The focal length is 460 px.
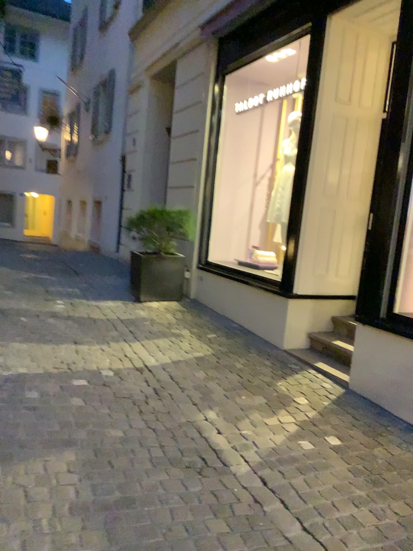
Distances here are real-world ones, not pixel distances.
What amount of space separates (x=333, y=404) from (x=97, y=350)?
195cm

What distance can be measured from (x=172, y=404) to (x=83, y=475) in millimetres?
1020

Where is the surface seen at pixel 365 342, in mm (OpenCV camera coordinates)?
(1211, 551, 3453)

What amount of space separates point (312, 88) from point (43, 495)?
12.8 ft

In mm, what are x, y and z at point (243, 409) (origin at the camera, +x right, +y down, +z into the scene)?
(256, 954, 3121)

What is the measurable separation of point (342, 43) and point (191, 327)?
3.18 m

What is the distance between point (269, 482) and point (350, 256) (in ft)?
9.75

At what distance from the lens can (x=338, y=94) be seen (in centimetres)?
436

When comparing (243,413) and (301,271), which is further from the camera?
(301,271)

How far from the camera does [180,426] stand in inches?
110

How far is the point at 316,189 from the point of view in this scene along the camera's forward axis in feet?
14.4

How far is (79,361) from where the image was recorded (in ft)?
11.6

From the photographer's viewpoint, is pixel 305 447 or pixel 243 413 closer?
pixel 305 447

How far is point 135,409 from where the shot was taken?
2916 millimetres

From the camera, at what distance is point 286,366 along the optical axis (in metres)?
3.98

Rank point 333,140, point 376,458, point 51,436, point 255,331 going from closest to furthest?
1. point 51,436
2. point 376,458
3. point 333,140
4. point 255,331

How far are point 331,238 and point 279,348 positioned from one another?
121 cm

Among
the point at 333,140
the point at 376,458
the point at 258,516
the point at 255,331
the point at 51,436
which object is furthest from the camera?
the point at 255,331

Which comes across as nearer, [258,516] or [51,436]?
[258,516]

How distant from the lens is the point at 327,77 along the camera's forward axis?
4.28 metres

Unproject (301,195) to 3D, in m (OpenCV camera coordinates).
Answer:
(0.91, -0.70, 4.33)

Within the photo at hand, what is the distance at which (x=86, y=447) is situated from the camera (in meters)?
2.35

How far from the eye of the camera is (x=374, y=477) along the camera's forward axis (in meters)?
2.44
